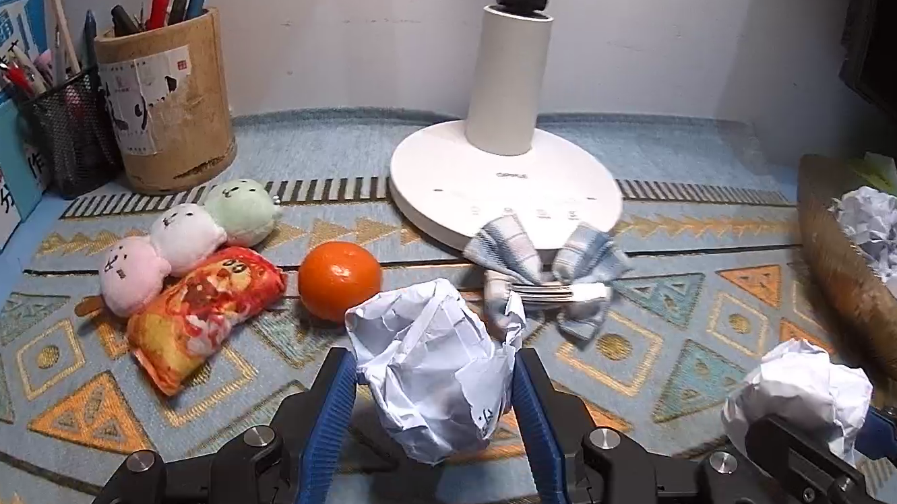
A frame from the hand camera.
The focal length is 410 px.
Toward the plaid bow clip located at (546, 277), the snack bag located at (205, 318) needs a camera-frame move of 15.6 centimetres to the right, 1.5 centimetres up and 4.5 centimetres forward.
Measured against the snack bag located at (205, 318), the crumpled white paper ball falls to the right in the image.
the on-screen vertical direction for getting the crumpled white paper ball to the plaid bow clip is up
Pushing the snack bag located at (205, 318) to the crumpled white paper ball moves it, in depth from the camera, closer
